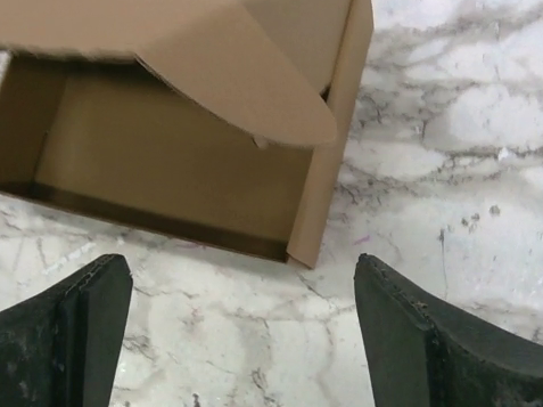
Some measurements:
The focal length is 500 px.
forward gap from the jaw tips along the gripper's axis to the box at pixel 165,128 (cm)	21.5
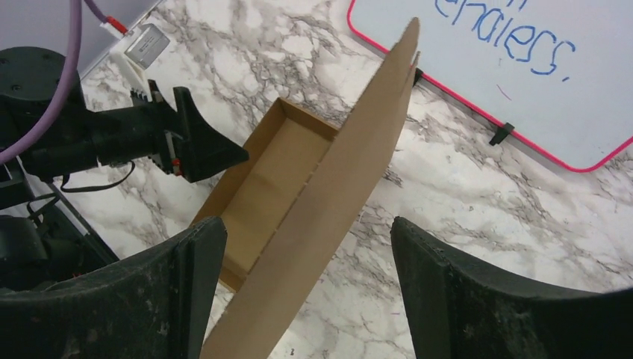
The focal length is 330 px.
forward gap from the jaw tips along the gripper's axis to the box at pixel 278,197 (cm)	22.1
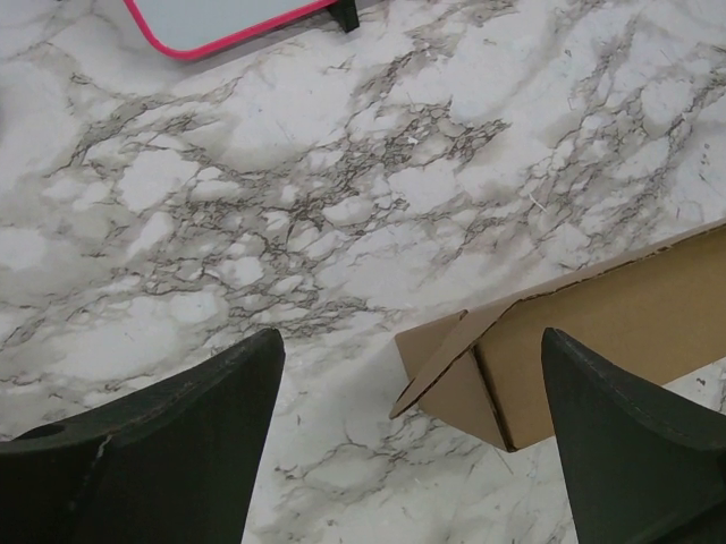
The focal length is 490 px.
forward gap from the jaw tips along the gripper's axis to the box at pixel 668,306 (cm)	5.3
